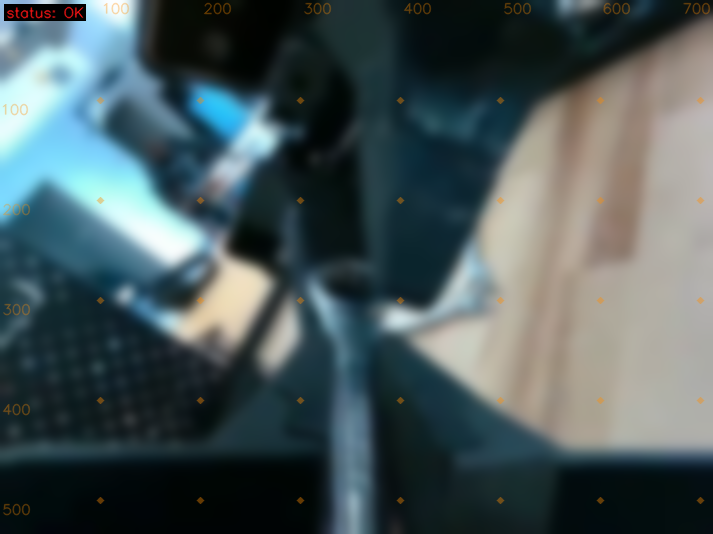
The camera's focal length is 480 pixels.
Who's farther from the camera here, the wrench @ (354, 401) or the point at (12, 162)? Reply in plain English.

The point at (12, 162), it's more distant.

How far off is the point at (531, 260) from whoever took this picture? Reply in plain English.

About 356 mm from the camera.

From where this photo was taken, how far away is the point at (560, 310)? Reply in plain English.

Estimated at 308 mm.

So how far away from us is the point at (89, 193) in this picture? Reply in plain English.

Roughly 3909 mm from the viewpoint.

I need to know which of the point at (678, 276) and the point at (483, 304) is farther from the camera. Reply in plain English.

The point at (483, 304) is more distant.

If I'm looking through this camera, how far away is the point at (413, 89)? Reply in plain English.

Its depth is about 107 mm.

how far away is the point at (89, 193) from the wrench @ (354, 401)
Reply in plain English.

Around 4498 mm, point to point.

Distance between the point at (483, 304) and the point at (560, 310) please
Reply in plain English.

They're about 61 mm apart.

